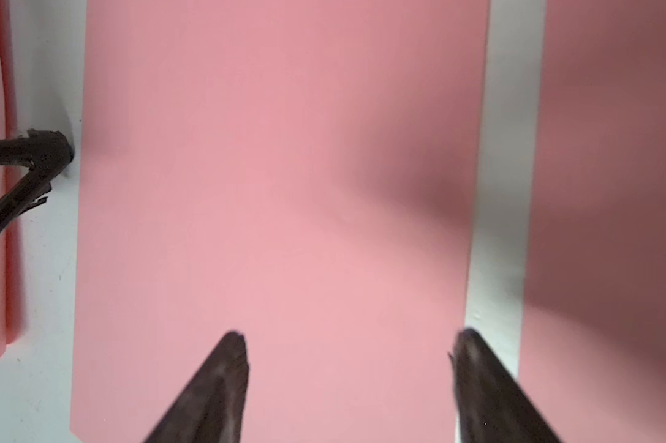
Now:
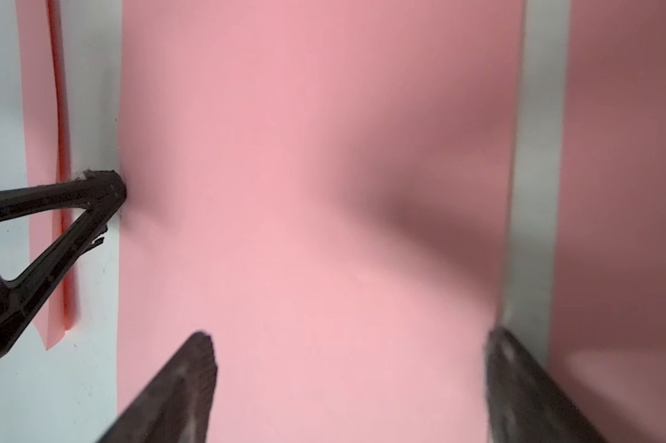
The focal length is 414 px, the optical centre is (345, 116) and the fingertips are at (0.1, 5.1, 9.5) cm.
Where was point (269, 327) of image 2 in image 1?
[254, 321]
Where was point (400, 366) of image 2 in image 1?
[383, 352]
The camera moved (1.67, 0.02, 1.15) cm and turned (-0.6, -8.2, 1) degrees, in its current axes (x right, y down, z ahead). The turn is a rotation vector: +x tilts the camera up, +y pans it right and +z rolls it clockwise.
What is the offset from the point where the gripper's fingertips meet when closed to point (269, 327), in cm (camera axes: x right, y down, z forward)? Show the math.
In image 1: (254, 321)
Lens distortion: small
Corrected for the turn = (254, 321) rotated by (0.6, 8.2, -1) degrees = (318, 313)
Disparity in x = 318 − 269 = 49 px
Pixels from centre = 318 − 345 = -27 px
Depth = (focal length × move right − pixels from centre × move ahead) ÷ disparity = (414 × 1.67 − (-27) × 1.15) ÷ 49 = (691.38 − (-31.05)) ÷ 49 = 722.43 ÷ 49 = 14.7 cm
Right of the camera ≈ -2.7 cm
Down from the camera ≈ 7.0 cm
Offset = (right, down, depth) − fingertips = (-2.7, 7.0, 14.7) − (0.1, 5.1, 9.5) = (-2.8, 1.9, 5.2) cm
Between the fingers? no
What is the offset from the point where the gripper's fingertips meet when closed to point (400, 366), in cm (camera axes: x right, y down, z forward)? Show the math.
In image 1: (383, 352)
Lens distortion: small
Corrected for the turn = (383, 352) rotated by (0.6, 8.2, -1) degrees = (448, 351)
Disparity in x = 448 − 400 = 48 px
Pixels from centre = 448 − 345 = 103 px
Depth = (focal length × move right − pixels from centre × move ahead) ÷ disparity = (414 × 1.67 − 103 × 1.15) ÷ 48 = (691.38 − 118.45) ÷ 48 = 572.93 ÷ 48 = 11.9 cm
Right of the camera ≈ 1.6 cm
Down from the camera ≈ 6.7 cm
Offset = (right, down, depth) − fingertips = (1.6, 6.7, 11.9) − (0.1, 5.1, 9.5) = (1.5, 1.6, 2.4) cm
Between the fingers? no
